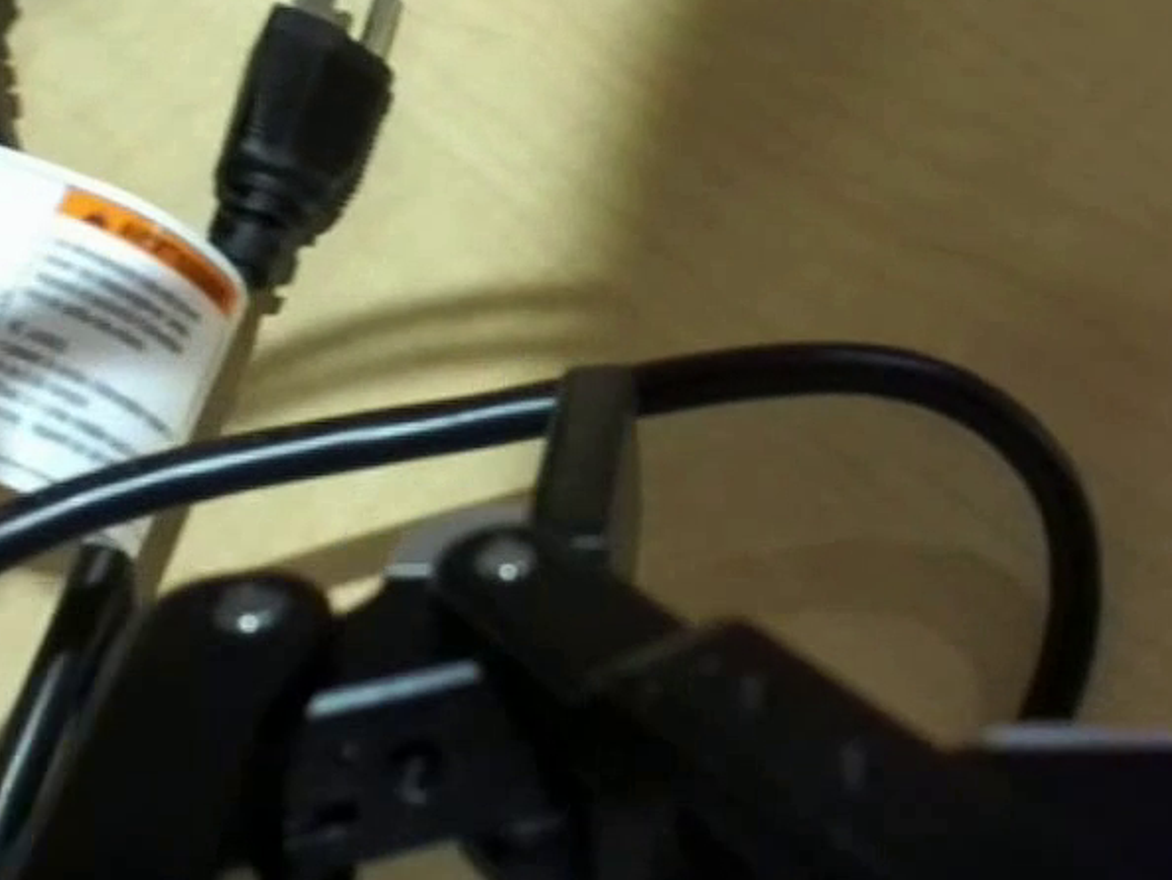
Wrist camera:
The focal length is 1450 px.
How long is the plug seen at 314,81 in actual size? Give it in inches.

Looks like 2 inches.

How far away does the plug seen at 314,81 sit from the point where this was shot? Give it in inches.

Its depth is about 9 inches.

